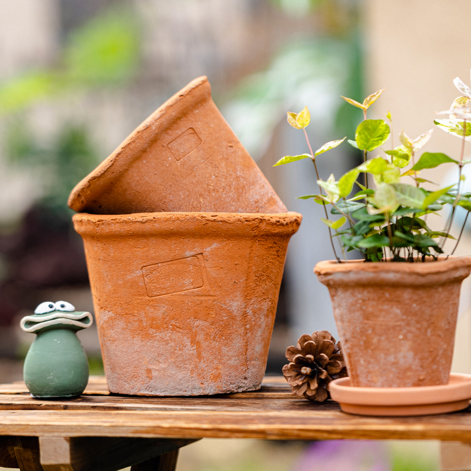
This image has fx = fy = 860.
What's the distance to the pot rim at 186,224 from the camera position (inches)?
27.2 inches.

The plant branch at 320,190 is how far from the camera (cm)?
62.6 centimetres.

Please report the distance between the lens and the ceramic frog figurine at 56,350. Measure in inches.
27.7 inches.

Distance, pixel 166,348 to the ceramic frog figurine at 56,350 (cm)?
9.0 centimetres.

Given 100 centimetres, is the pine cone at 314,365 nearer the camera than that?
Yes.

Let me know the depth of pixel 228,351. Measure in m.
0.707 metres.

